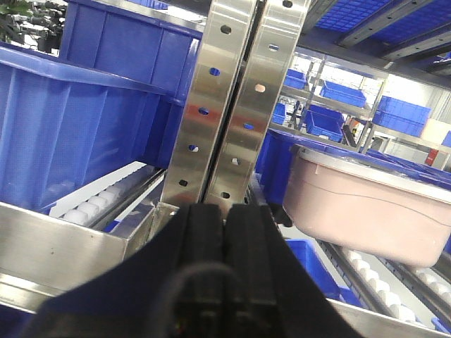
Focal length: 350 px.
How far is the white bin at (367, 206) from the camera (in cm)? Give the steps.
Real span ≈ 14.2 cm
Endpoints: (355, 249), (379, 170)
Span in pixels = √((379 − 355)² + (249 − 170)²) = 83 px
Depth = focal length × real span ÷ span in pixels = 350 × 14.2 ÷ 83 = 59.9 cm
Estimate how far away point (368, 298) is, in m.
0.56
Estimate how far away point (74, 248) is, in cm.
36.1
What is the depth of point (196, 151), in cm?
45.8
